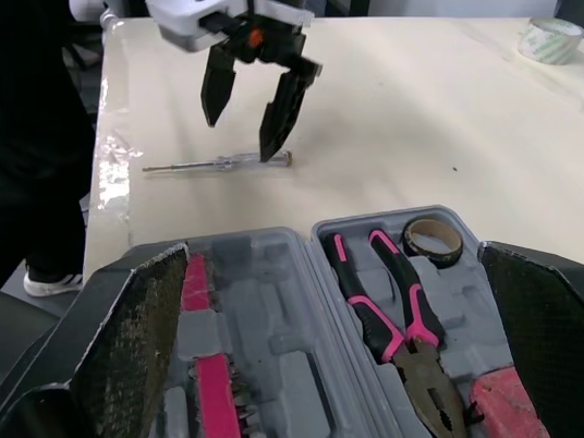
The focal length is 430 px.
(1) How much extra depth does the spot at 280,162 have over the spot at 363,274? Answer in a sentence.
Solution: The spot at 280,162 is farther by 11.0 cm.
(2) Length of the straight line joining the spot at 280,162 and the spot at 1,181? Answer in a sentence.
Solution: My estimate is 62.6 cm.
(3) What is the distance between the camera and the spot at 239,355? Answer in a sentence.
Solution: That's 23.6 cm.
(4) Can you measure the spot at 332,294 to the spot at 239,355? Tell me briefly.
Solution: Straight line: 6.8 cm.
